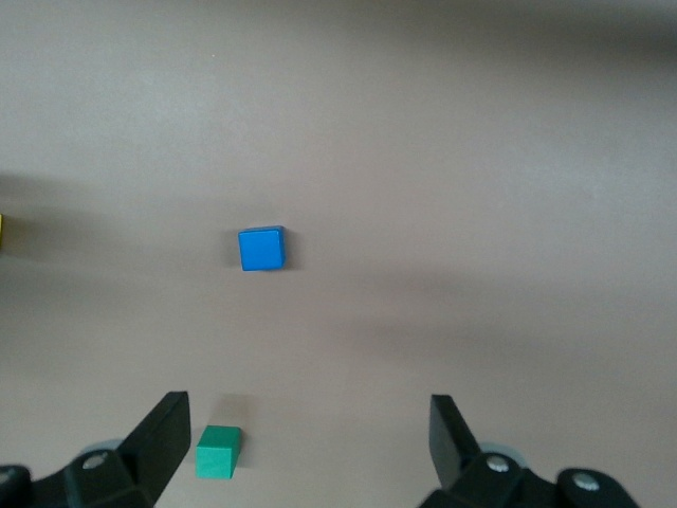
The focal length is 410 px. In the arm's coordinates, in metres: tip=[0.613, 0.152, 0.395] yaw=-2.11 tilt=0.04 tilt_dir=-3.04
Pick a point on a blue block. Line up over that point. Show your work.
Blue block: at (261, 243)
Spot straight below the gripper: (324, 257)
Error right in the image ≈ -0.076 m
Error up in the image ≈ 0.026 m
Image right, in the arm's axes = (cos(yaw), sin(yaw)) = (cos(-2.11), sin(-2.11)) = (-0.513, -0.858)
Image up, in the arm's axes = (-sin(yaw), cos(yaw)) = (0.858, -0.513)
Move = error right × image right + error up × image up = -0.076 × (-0.513, -0.858) + 0.026 × (0.858, -0.513) = (0.061, 0.052) m
New position = tip + move = (0.613, 0.152) + (0.061, 0.052) = (0.674, 0.204) m
Distance to move = √(0.061² + 0.052²) = 0.080 m
Lined up before the move (within 0.02 m)? 0.080 ≥ 0.02, so no
